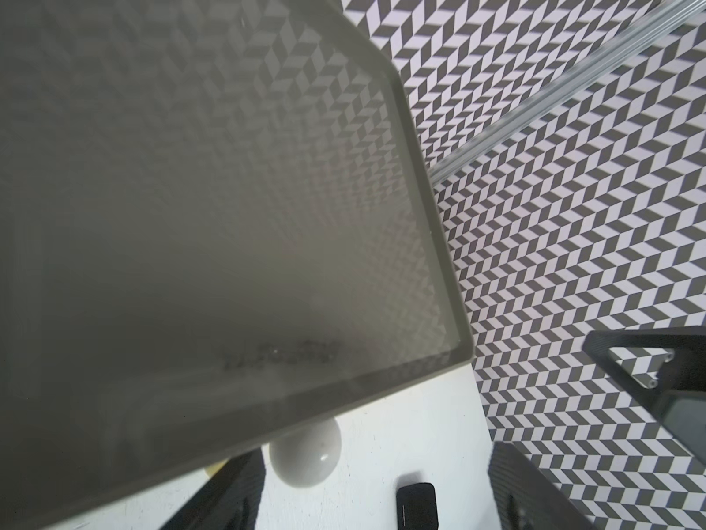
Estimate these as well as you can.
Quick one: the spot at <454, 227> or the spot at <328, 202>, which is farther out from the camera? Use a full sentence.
Measured from the camera, the farther of the spot at <328, 202> and the spot at <454, 227> is the spot at <454, 227>.
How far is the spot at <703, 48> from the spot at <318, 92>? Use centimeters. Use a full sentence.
The actual distance between the spot at <703, 48> and the spot at <318, 92> is close to 70.3 centimeters.
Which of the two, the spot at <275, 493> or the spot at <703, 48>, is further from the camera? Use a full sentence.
Checking the spot at <275, 493> against the spot at <703, 48>, the farther from the camera turns out to be the spot at <703, 48>.
